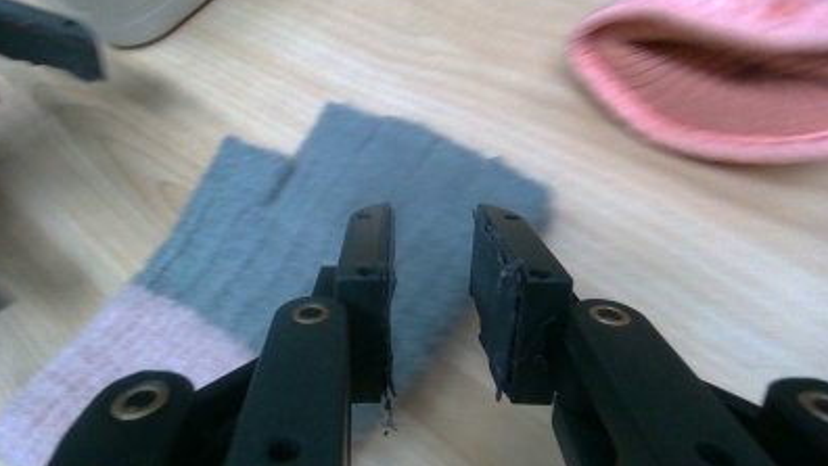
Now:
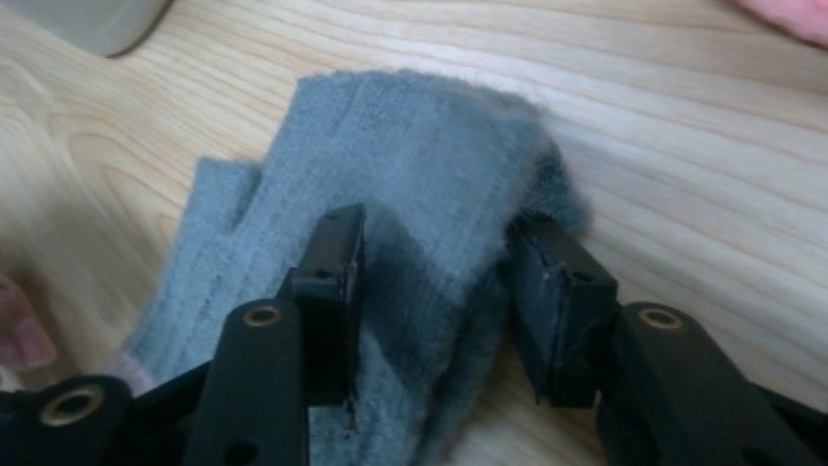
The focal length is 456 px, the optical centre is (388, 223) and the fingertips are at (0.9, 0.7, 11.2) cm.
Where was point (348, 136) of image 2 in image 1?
[373, 154]
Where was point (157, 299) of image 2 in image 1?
[174, 248]
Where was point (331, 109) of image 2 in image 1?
[357, 133]
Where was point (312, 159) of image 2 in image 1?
[343, 165]
